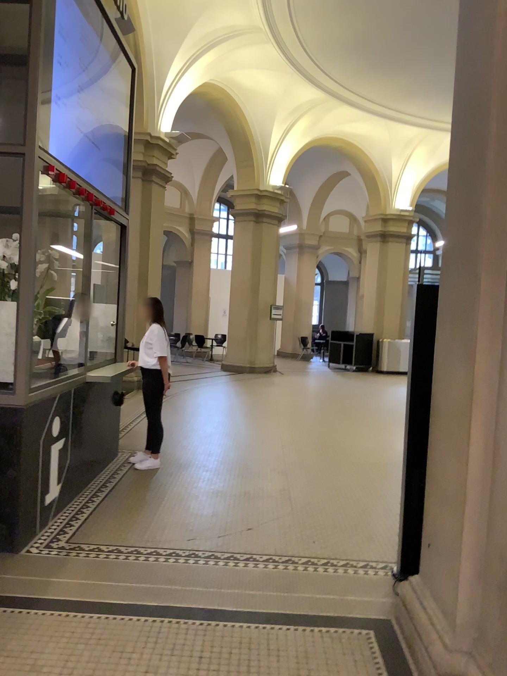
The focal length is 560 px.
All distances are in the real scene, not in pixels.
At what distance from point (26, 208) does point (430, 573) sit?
302 cm

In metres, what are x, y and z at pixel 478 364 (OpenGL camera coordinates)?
(0.92, -0.12, -2.31)

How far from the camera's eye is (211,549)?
3682mm

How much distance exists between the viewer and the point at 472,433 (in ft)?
7.59

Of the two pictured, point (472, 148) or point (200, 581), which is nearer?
point (472, 148)

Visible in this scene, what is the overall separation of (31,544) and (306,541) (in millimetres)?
1808

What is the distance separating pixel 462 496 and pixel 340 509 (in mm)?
2279

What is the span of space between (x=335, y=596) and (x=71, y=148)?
3.46 meters

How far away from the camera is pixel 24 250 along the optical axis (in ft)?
11.4

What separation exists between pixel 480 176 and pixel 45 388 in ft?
9.67

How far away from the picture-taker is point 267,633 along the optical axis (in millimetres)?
2746

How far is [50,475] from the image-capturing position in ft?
13.0

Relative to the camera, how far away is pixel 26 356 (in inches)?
138

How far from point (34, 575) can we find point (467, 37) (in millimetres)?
3602

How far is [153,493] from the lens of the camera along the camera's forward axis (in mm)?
4645

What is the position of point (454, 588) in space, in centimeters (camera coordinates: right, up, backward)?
(87, -110, -245)

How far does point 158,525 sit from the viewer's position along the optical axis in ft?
13.2

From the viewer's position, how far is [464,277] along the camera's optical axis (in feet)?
7.76

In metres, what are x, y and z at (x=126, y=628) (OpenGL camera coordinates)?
(-0.62, -1.43, -2.74)
